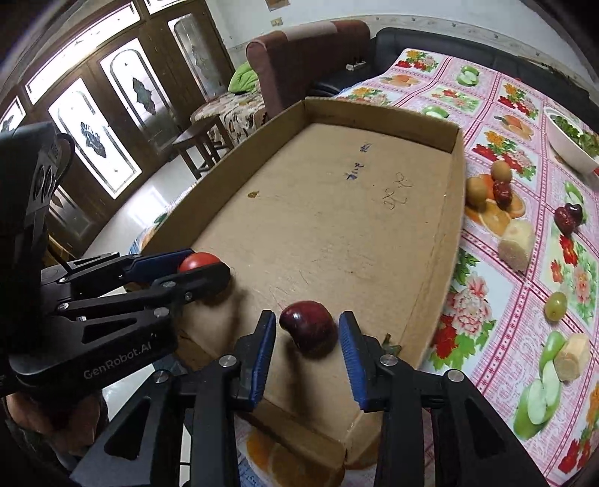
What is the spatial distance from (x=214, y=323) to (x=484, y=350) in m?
0.189

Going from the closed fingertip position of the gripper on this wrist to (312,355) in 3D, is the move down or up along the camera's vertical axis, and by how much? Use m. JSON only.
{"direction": "down", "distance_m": 0.022}

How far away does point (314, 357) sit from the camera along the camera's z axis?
12.9 centimetres

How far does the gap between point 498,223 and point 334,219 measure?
15.3 centimetres

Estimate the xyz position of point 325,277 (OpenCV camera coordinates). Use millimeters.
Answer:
(13, 13, 156)

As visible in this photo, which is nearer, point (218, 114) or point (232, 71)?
point (218, 114)

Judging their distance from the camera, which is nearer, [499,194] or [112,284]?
[112,284]

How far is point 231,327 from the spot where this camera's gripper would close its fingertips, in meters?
0.058

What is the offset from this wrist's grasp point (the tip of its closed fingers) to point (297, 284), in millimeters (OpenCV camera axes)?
(-7, -18, 28)

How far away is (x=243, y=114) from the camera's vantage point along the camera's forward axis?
1433 millimetres

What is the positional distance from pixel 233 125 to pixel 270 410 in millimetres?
1966

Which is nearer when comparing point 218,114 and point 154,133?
point 218,114

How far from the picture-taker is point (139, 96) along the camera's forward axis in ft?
5.337

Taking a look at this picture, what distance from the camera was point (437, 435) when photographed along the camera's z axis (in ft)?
0.155

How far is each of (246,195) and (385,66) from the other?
5.063 feet

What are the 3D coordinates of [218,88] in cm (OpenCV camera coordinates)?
(-119.9, -231.6, 235.1)

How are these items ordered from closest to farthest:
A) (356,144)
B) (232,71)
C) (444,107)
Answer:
1. (356,144)
2. (444,107)
3. (232,71)

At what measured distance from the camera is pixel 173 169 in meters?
2.242

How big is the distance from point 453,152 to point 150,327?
28.8 cm

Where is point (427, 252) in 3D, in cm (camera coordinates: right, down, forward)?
(8.8, -0.4, 15.0)

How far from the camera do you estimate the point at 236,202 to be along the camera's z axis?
21.8 centimetres

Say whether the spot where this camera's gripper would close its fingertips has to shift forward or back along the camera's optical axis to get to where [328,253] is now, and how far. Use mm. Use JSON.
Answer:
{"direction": "forward", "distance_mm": 36}

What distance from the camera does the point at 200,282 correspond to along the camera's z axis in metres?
0.119

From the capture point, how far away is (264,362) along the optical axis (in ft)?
0.265

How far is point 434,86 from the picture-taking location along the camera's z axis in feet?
1.013

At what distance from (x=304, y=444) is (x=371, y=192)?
0.187 m

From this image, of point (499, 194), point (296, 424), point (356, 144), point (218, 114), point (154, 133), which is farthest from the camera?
point (154, 133)
